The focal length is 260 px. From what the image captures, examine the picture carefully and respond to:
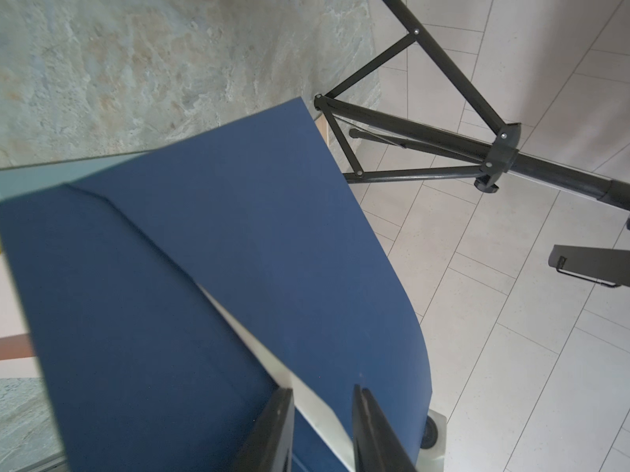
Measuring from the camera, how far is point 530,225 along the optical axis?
1.787 feet

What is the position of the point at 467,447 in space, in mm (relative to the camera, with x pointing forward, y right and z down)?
(508, 312, 404)

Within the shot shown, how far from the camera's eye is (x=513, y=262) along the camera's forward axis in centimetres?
54.3

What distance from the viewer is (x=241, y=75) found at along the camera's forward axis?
30.2 cm

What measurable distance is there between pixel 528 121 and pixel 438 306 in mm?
377

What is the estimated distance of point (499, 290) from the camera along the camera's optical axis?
542 millimetres

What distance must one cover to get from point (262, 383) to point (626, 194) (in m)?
0.371

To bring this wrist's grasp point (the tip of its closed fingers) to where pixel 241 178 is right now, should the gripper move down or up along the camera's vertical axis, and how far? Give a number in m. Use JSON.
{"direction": "up", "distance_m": 0.075}

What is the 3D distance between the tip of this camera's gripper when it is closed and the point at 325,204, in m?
0.089

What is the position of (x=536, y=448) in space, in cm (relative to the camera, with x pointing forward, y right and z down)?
(47.2, 42.5, 38.1)

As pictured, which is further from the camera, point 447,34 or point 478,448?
point 478,448

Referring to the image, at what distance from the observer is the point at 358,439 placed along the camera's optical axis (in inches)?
2.86

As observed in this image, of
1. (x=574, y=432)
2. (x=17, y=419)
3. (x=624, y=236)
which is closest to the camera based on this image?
(x=17, y=419)

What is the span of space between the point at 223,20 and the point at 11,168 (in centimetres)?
20.5

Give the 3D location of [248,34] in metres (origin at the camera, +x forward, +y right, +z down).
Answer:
(0.292, -0.070, -0.200)

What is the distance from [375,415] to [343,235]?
9.3cm

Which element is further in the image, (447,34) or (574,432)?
(574,432)

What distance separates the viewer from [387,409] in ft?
0.462

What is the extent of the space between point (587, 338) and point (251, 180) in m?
0.692

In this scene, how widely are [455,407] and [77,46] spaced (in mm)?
730

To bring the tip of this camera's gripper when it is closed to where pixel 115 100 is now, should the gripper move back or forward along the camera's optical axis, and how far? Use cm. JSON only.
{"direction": "forward", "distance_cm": 12.6}

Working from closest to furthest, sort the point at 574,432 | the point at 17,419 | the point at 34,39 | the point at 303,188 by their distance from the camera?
the point at 303,188, the point at 34,39, the point at 17,419, the point at 574,432

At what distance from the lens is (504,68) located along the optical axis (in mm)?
418

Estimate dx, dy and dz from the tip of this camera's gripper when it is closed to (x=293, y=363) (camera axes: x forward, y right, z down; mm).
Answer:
(2, -11, -11)

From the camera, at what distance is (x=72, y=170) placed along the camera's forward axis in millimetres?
210

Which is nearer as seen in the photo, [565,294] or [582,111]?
[582,111]

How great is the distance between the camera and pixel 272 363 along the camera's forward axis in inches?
3.46
